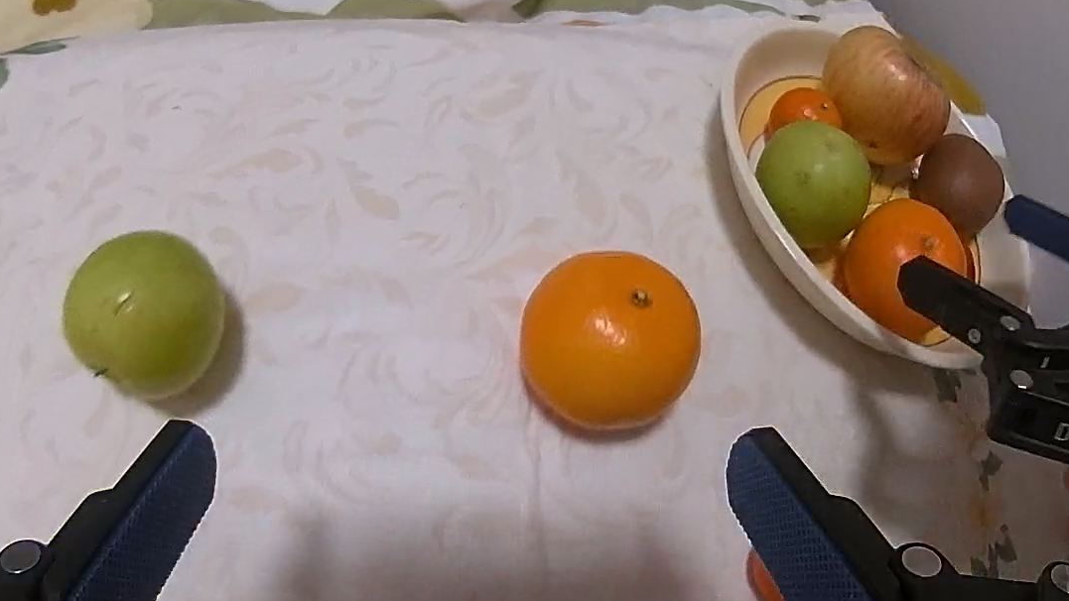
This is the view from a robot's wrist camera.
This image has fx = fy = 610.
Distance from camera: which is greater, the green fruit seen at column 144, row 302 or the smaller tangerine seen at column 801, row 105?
The smaller tangerine.
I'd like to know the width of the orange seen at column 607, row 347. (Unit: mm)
55 mm, roughly.
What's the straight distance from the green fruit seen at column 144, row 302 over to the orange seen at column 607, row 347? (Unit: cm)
Close to 13.5 cm.
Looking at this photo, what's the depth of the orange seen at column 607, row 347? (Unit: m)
0.170 m or so.
